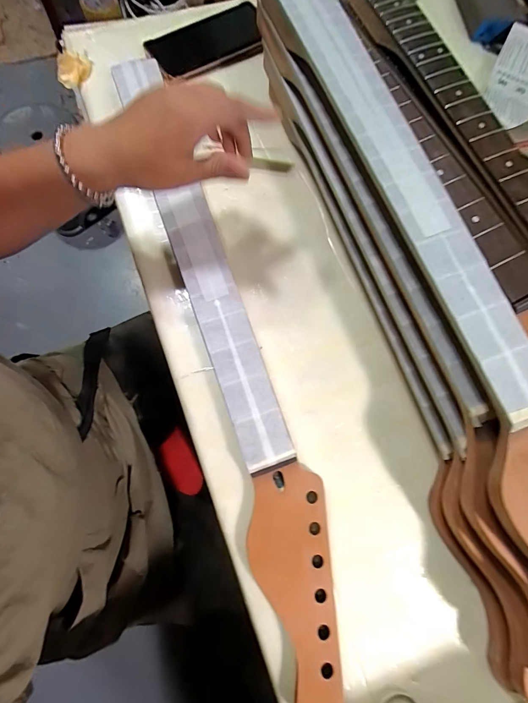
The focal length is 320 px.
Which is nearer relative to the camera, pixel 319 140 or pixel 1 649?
pixel 1 649

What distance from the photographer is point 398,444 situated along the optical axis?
0.305 metres

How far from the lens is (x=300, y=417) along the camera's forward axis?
1.012 feet

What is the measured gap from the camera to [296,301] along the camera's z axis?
33.8 cm

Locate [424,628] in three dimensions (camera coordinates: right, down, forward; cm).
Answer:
(13.4, 23.0, 27.0)

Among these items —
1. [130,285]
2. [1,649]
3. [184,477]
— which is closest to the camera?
[1,649]

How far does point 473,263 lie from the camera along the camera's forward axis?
23.6cm

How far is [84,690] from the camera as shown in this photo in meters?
0.845

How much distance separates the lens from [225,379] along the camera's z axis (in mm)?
293

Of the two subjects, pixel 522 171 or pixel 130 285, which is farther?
pixel 130 285

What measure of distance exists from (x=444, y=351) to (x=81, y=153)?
0.319 m

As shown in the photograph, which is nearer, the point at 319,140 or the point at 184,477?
the point at 319,140

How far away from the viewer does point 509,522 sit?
0.697ft

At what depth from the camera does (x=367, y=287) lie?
0.321 m

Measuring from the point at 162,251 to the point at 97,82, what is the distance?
0.797ft

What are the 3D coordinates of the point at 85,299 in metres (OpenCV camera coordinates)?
(-0.627, -0.184, 1.157)

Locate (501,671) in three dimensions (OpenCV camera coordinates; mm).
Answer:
(185, 249, 251)

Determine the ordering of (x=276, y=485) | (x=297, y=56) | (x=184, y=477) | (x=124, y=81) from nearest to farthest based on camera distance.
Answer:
1. (x=276, y=485)
2. (x=297, y=56)
3. (x=124, y=81)
4. (x=184, y=477)

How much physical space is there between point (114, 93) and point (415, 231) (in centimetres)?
39.5

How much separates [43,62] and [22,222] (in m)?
1.899

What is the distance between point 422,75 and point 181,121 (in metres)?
0.315

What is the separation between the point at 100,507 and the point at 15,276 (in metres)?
1.110

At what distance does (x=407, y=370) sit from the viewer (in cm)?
30.3
